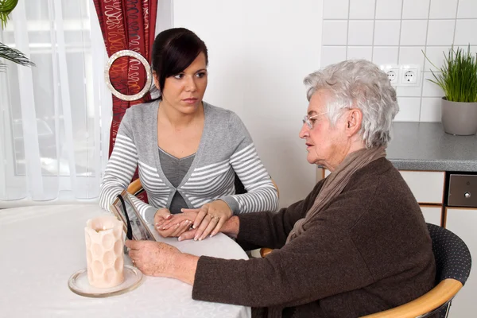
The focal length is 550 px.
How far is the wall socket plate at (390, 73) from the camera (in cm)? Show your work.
Endpoints: (382, 64), (396, 84)
Physical size ≈ 12.2 cm
Size in the image = √((396 - 382)² + (84 - 64)²) = 24 px
Distance = focal length × physical size / size in the image = 550 × 12.2 / 24 = 279.6 cm
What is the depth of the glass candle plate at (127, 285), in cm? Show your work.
Endpoints: (67, 285), (143, 278)
Physical size ≈ 17.2 cm
Size in the image = √((143 - 67)² + (285 - 278)²) = 76 px
Distance = focal length × physical size / size in the image = 550 × 17.2 / 76 = 124.5 cm
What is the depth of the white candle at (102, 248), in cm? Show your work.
Endpoints: (103, 216), (107, 288)
Physical size ≈ 16.2 cm
Size in the image = √((107 - 103)² + (288 - 216)²) = 72 px
Distance = focal length × physical size / size in the image = 550 × 16.2 / 72 = 123.8 cm
